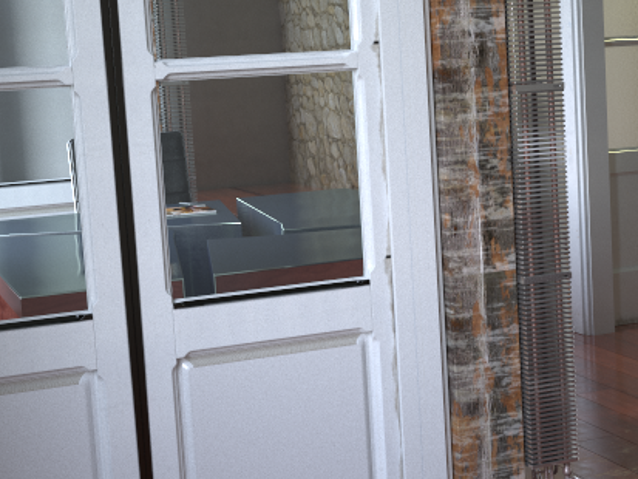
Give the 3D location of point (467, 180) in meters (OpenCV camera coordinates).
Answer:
(0.30, -0.12, 2.76)

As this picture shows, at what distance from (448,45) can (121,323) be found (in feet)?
2.75

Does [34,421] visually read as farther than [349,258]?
No

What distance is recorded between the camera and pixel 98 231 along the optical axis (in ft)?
8.34

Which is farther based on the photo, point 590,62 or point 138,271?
point 590,62

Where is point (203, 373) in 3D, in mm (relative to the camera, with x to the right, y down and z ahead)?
(-220, 256, 2651)

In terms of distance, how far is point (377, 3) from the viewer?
2.67m

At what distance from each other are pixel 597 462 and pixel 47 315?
1.86 meters

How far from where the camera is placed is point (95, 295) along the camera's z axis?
8.40 ft

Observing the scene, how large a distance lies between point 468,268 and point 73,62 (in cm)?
88

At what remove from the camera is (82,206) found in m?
2.54

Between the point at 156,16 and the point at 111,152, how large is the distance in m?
0.27

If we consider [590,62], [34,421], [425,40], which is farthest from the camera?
[590,62]

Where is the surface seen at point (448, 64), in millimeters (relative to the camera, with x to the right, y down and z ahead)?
(259, -350, 2715)

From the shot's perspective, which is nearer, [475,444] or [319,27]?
[319,27]

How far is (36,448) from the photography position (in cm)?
256

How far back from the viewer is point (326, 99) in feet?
8.79

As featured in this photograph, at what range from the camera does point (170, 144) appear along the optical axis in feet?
8.48

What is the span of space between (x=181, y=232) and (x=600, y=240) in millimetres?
3106

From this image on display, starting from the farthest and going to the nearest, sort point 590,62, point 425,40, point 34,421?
point 590,62 > point 425,40 > point 34,421

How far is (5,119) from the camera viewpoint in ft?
8.14

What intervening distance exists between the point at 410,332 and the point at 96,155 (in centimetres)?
72

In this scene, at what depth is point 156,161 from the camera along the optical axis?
2570 millimetres
